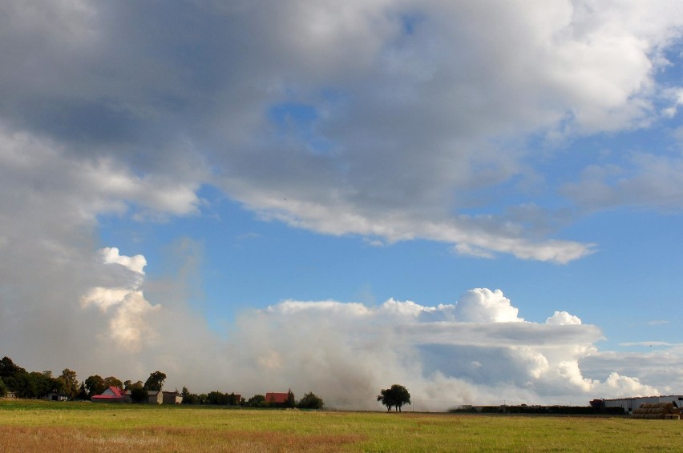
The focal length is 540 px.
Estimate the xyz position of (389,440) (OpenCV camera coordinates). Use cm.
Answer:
(354, 1592, 3975)

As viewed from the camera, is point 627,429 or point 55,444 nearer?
point 55,444

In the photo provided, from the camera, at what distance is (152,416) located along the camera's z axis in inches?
2931

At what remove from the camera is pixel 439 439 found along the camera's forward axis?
40.2m

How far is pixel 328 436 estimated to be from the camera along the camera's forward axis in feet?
138

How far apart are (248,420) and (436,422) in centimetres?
2397

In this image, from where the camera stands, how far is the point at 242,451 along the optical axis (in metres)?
30.3

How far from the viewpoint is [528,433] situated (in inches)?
1873

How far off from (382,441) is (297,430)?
45.6 ft

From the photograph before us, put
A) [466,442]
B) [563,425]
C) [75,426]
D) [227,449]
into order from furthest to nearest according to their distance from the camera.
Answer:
1. [563,425]
2. [75,426]
3. [466,442]
4. [227,449]

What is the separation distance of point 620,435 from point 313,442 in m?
26.7

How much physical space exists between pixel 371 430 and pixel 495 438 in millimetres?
12795

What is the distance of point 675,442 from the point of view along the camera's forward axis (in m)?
38.5

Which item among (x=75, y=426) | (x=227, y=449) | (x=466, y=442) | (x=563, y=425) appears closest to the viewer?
(x=227, y=449)

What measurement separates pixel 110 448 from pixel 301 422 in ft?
120

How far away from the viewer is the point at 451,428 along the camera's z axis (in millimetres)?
54469

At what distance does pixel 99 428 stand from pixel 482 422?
43818 mm

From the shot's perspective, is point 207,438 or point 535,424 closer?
point 207,438

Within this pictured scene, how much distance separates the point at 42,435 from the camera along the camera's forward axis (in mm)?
39125

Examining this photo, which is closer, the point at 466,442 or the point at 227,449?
the point at 227,449

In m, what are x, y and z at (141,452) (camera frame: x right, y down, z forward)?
(-10.96, 12.41, 29.34)

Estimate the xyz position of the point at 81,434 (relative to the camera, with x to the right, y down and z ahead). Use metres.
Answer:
(-20.17, 16.13, 41.53)

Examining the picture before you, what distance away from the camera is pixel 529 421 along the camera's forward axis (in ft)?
240
